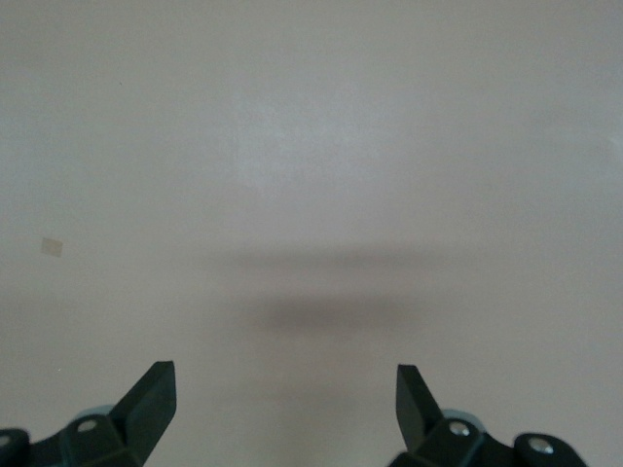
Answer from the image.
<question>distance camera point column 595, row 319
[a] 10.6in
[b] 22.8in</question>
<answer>b</answer>
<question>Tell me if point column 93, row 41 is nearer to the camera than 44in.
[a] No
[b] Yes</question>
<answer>b</answer>
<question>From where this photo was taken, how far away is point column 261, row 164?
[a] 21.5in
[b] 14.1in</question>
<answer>a</answer>
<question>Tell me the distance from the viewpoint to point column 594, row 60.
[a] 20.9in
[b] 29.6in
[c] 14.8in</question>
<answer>a</answer>
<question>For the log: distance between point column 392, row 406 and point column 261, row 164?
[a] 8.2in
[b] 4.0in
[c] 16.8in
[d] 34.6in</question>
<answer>c</answer>
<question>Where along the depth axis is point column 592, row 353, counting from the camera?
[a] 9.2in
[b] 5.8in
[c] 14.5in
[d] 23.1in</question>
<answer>d</answer>
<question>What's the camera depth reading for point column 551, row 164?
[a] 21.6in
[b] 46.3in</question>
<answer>a</answer>
